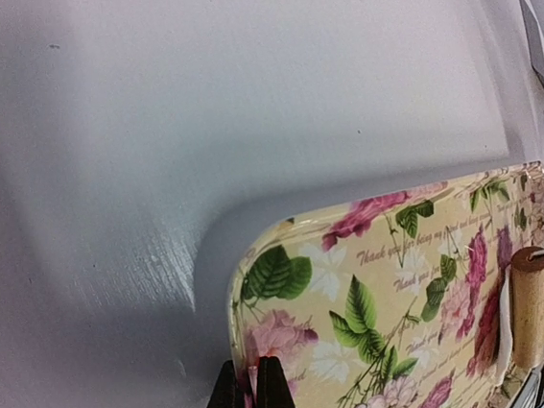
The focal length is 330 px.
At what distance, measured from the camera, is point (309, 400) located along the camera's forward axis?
107mm

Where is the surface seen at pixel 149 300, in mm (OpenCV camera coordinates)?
(-34, 27, 84)

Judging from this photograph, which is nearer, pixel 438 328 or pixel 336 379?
pixel 336 379

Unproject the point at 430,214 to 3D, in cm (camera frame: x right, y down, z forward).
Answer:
(7.4, 0.5, 14.1)

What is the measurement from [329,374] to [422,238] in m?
0.073

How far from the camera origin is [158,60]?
0.281 feet

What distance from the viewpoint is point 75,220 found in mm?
75

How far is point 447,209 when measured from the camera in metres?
0.149

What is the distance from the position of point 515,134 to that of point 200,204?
0.262 meters

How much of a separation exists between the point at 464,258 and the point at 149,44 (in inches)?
7.07

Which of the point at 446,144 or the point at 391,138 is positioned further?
the point at 446,144

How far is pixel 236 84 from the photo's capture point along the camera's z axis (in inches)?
3.85

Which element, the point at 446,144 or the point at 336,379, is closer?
the point at 336,379

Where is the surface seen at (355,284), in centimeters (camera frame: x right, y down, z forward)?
(3.1, 3.0, 11.7)

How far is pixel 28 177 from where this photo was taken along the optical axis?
6.9 centimetres

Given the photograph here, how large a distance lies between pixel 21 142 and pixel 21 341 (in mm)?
55

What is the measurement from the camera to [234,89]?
97 millimetres

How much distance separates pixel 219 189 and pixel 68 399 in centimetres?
7.9

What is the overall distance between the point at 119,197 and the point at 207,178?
26 mm

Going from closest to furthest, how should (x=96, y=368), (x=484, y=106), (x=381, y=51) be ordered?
(x=96, y=368) → (x=381, y=51) → (x=484, y=106)

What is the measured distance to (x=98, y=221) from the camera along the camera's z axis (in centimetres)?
7.8

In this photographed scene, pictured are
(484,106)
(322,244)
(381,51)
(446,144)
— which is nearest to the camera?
(322,244)

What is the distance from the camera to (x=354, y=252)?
116mm
